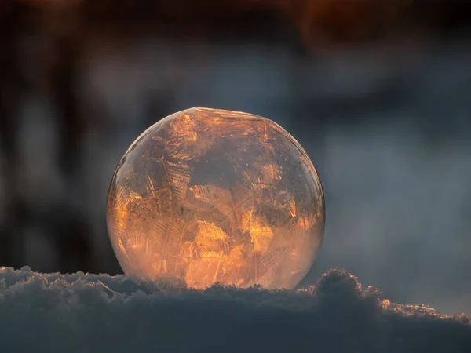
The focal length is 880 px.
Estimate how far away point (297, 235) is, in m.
0.21
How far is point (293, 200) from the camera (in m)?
0.21
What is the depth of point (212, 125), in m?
0.21
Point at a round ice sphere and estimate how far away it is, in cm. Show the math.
Pixel: (215, 204)
Edge pixels: (108, 201), (323, 205)
Span in pixels = √((323 - 108)² + (205 - 201)²) = 215 px
Physical span ≈ 5.0 cm
Distance = focal length × physical span / span in pixels = 880 × 5.0 / 215 = 20.5 cm
